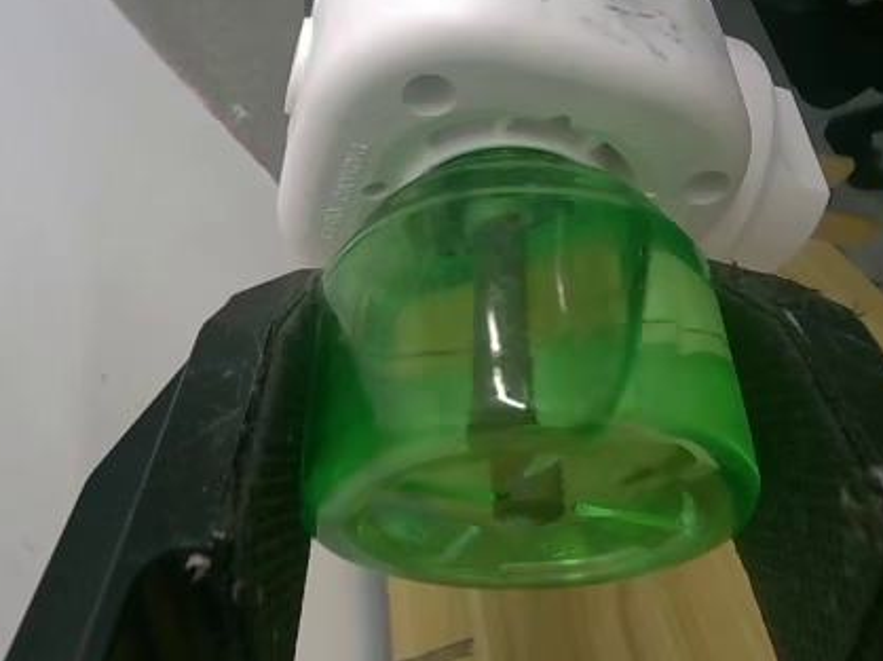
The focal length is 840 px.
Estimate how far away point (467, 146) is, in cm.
9.4
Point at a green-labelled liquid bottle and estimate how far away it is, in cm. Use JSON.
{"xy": [527, 412], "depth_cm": 6.6}
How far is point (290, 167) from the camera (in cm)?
10.1
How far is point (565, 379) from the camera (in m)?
0.068
